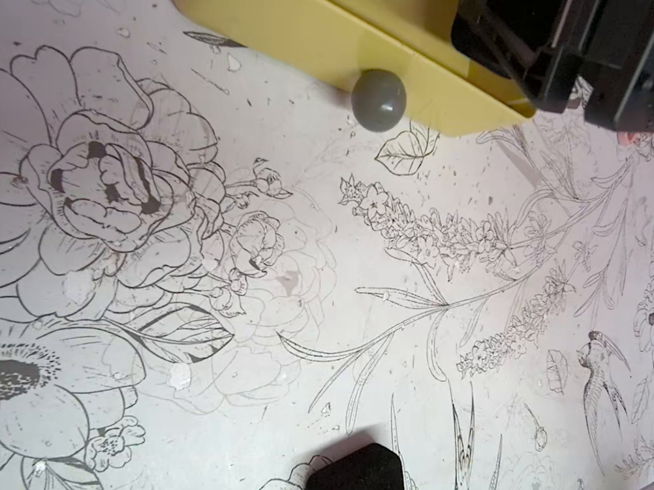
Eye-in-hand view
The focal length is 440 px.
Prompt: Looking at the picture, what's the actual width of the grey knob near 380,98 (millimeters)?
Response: about 27 mm

